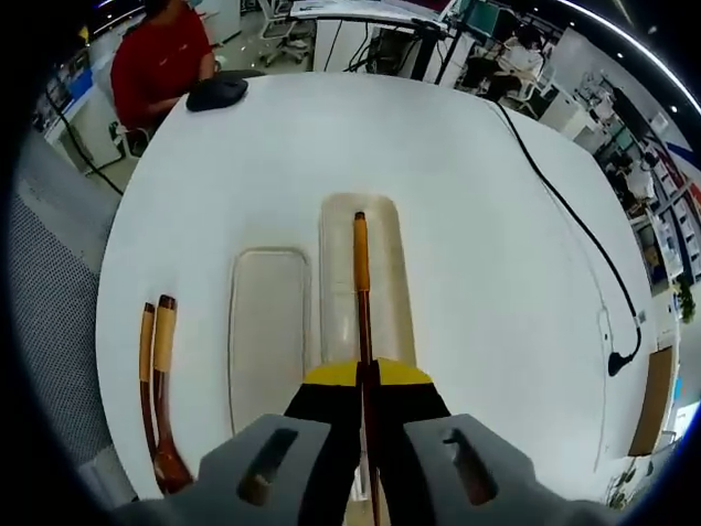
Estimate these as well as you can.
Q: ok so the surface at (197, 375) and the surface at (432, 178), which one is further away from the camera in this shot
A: the surface at (432, 178)
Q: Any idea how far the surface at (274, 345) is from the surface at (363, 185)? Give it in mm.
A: around 144 millimeters
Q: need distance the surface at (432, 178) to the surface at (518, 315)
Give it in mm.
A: around 154 millimeters
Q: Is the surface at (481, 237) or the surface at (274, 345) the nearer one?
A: the surface at (274, 345)
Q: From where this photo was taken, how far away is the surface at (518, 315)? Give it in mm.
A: around 163 millimeters
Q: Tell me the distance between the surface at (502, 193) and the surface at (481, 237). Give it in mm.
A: around 84 millimeters
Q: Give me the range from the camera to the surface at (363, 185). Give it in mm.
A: around 193 millimeters
